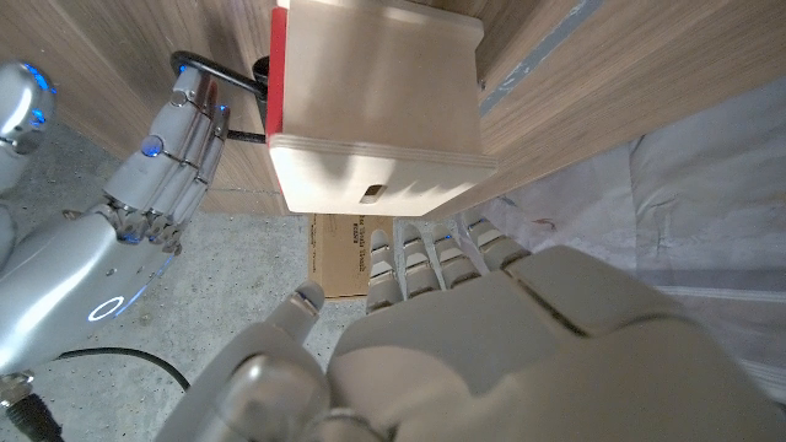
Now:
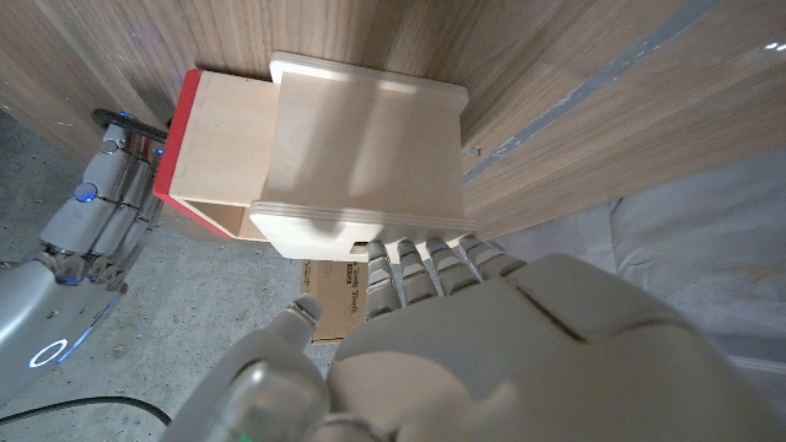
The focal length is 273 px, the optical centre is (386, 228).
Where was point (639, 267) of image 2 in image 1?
[660, 207]
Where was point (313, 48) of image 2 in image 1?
out of view
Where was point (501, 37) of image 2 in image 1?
out of view
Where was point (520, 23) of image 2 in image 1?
out of view
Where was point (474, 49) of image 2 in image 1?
out of view
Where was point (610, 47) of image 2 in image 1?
out of view
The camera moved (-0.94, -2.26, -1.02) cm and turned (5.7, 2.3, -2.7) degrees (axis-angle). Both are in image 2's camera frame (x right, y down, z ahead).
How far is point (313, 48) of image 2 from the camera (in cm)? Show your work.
Match in image 1: out of view, so can't triangulate
Depth ~ 16.3 cm
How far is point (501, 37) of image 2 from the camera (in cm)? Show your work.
Match in image 1: out of view, so can't triangulate
Depth ~ 15.4 cm
